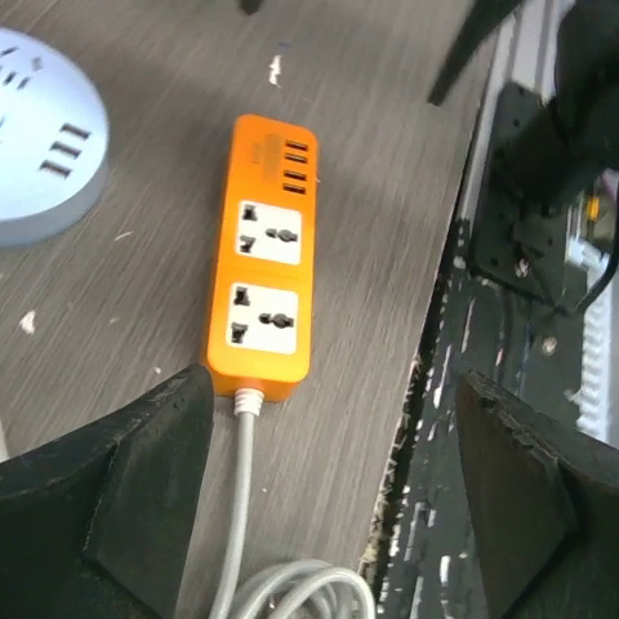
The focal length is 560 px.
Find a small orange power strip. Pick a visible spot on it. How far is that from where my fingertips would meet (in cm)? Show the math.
Where the fingertips would meet: pixel (332, 380), depth ≈ 14.9 cm
Small orange power strip: pixel (259, 308), depth ≈ 27.0 cm
Ahead = object depth − fingertip depth = 27.0 − 14.9 = 12.1 cm
Right of the fingertips ≈ -3.7 cm
Down from the fingertips ≈ -2.0 cm
Straight-line distance = √(ahead² + right² + down²) = √(12.1² + (-3.7)² + (-2.0)²) = 12.8 cm
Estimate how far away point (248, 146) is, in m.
0.31
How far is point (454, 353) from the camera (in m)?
0.34
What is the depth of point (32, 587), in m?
0.06
